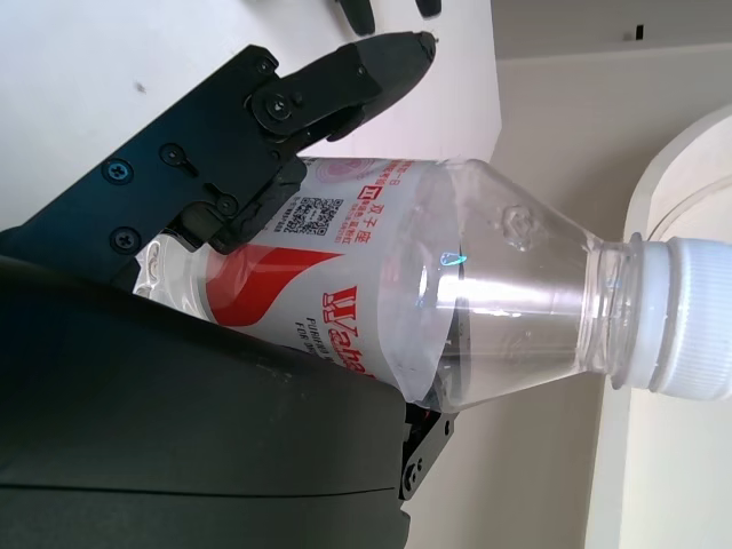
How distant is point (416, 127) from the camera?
1.866 ft

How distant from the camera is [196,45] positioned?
25.6 centimetres

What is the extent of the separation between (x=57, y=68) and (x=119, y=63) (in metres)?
0.030

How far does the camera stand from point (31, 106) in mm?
189

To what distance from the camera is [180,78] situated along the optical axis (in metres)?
0.250

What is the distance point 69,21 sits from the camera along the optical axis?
19.6 centimetres

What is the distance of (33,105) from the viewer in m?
0.189

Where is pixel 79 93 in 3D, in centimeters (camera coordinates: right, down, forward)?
(-13.6, -8.4, 20.4)

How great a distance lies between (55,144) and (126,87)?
4.7cm

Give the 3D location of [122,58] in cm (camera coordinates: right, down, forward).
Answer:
(-12.5, -10.7, 22.0)

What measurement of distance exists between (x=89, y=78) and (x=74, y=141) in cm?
3.0

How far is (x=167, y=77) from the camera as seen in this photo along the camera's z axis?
243mm

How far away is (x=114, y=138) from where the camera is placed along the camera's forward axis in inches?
8.79

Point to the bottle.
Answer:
(458, 299)
